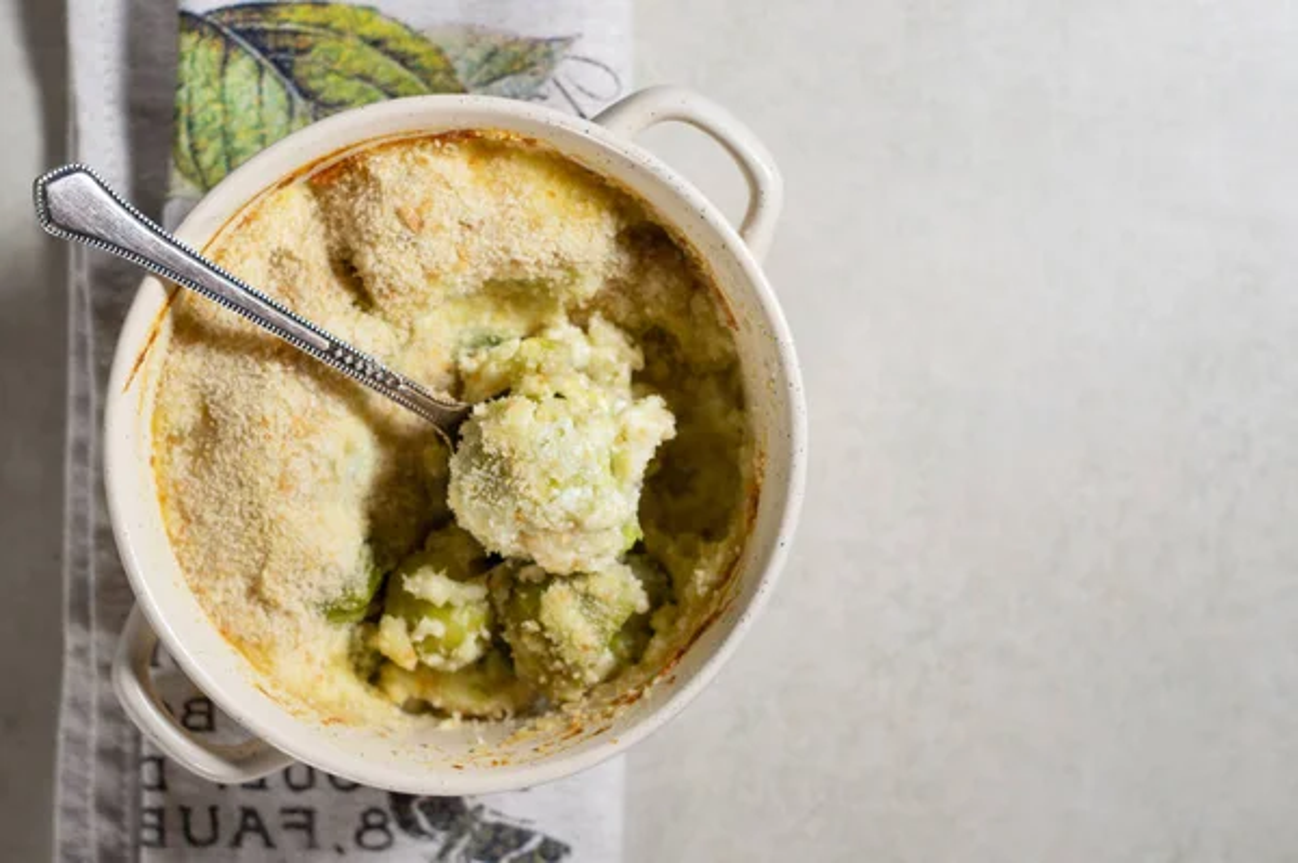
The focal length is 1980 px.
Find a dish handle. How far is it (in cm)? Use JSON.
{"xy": [719, 133], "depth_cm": 46.1}
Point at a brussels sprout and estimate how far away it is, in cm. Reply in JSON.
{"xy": [565, 623], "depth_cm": 46.9}
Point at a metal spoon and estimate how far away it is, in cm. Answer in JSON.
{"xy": [191, 269], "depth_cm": 43.4}
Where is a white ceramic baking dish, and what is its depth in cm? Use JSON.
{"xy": [461, 745], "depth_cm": 47.5}
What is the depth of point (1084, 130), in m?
0.56
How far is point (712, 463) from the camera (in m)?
0.49
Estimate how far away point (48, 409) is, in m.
0.56
